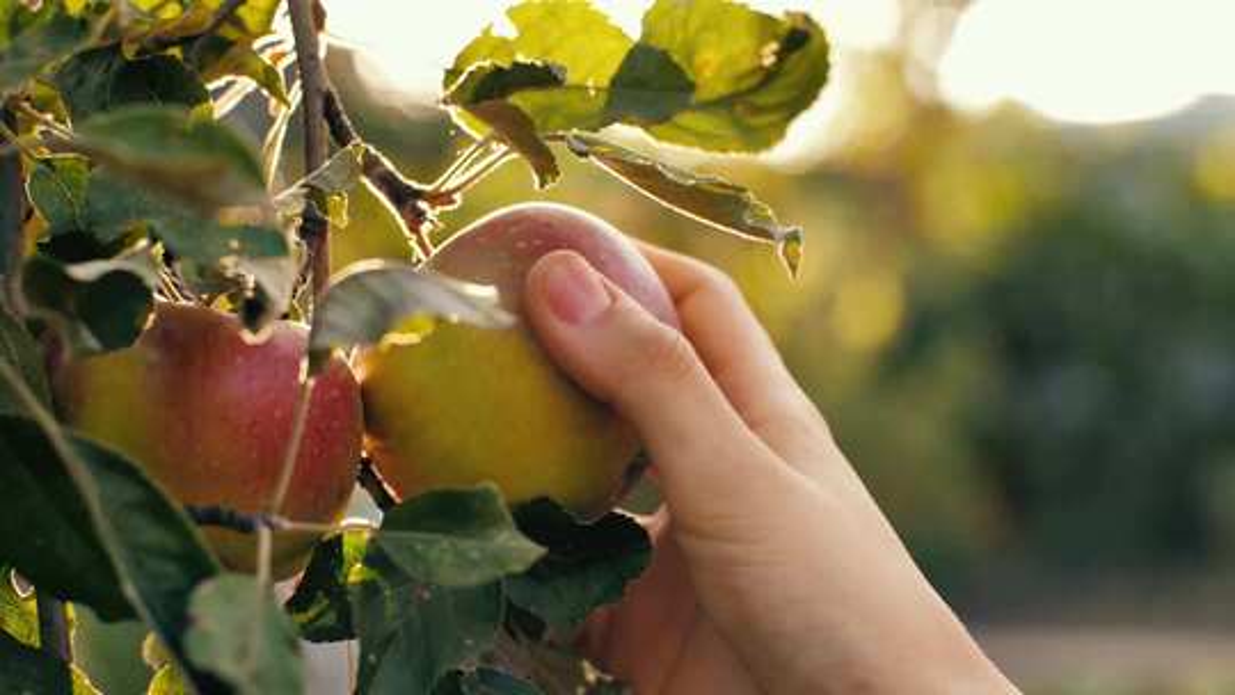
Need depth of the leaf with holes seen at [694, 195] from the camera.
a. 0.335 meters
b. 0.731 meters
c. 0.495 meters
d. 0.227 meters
b

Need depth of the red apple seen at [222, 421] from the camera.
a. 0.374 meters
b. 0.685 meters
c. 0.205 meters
b

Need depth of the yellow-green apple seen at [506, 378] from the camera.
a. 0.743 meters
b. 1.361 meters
a

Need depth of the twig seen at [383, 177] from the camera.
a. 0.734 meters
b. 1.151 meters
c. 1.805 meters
a

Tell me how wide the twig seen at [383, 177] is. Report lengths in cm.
0.8 centimeters.

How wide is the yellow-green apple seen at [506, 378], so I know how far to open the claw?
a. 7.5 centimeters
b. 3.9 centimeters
a

